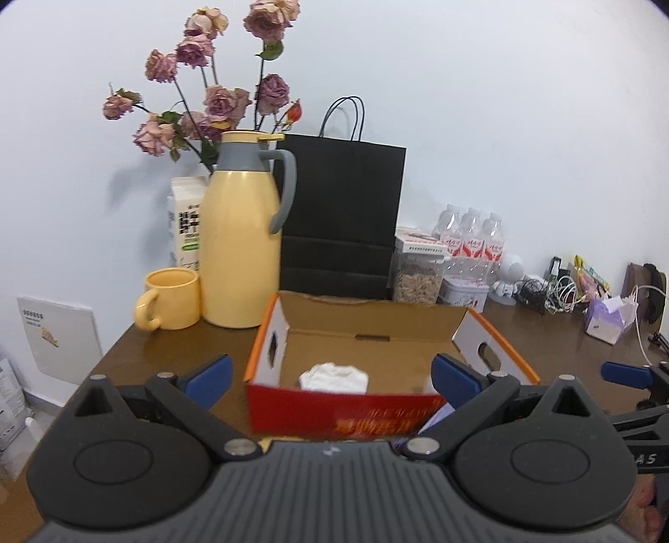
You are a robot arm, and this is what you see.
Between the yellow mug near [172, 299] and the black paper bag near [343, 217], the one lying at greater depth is the black paper bag.
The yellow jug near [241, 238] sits 450 mm from the camera.
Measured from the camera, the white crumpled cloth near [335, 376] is 370 mm away.
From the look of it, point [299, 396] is 269 mm from the camera.
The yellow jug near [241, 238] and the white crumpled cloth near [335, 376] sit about 241 mm from each other.
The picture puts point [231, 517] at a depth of 38 mm.
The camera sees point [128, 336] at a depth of 415 mm.
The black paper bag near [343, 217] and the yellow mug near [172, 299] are 350 mm apart.
